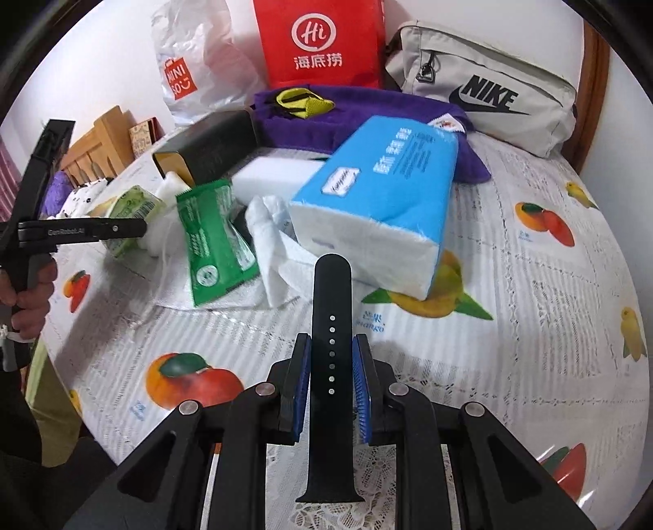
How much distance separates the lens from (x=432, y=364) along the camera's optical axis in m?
0.129

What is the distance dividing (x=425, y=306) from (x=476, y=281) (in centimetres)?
4.7

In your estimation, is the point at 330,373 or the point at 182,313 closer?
the point at 330,373

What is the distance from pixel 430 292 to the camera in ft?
0.513

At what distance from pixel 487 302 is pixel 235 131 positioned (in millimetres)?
313

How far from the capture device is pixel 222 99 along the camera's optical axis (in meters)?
0.384

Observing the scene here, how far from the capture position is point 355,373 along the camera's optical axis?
3.76 inches

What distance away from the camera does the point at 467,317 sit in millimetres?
144

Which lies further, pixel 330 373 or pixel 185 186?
pixel 185 186

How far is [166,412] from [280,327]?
0.325 ft

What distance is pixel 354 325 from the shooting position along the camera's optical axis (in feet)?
0.479

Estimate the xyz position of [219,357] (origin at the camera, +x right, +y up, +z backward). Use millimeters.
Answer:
(-71, -50, -141)

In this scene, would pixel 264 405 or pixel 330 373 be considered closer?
pixel 264 405

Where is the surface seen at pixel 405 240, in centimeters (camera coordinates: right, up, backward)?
(3.7, 1.8, -12.2)

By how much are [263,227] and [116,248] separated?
16.3 cm

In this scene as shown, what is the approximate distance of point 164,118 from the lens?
60.2 cm

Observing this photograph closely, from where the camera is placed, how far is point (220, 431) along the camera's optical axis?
6.0 centimetres
